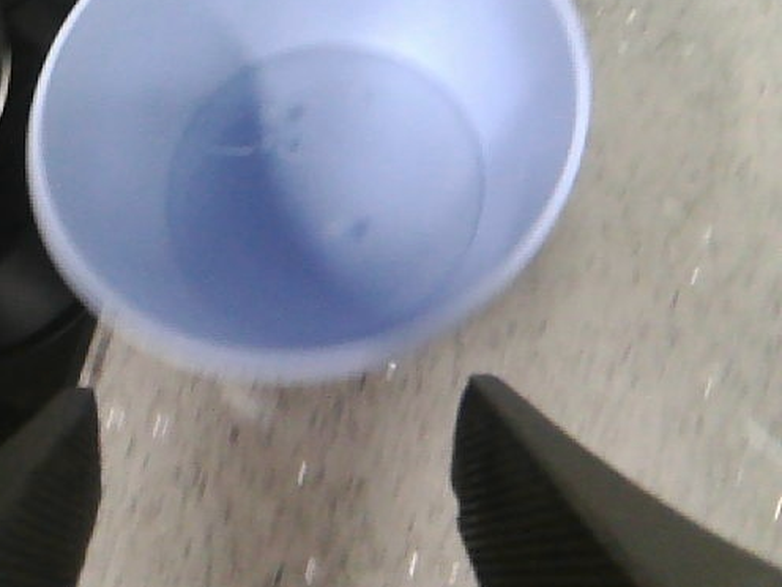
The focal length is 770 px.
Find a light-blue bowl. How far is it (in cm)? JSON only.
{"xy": [306, 134], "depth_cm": 26.7}
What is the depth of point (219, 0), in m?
0.26
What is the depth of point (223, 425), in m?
0.25
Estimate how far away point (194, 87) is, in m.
0.27
